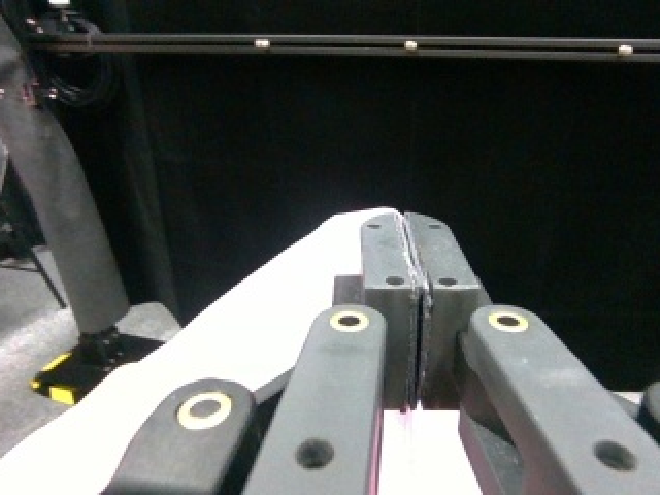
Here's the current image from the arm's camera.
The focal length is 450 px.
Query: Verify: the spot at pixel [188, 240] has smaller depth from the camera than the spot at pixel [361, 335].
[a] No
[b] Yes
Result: a
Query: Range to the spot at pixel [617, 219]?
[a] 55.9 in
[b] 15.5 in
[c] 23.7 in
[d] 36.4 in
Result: d
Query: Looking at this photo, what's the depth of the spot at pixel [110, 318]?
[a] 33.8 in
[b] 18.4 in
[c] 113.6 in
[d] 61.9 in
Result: d
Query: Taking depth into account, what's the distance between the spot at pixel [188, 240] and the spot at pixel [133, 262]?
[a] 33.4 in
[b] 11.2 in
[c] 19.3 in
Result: b
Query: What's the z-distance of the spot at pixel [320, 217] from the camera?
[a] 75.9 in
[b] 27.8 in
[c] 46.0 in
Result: c
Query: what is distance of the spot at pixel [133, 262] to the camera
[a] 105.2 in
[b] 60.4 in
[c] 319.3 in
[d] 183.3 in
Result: b
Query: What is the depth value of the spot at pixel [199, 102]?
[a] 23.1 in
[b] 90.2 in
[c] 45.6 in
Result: c
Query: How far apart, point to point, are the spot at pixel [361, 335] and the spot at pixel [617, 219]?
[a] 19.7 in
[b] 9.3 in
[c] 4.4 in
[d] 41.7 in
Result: d
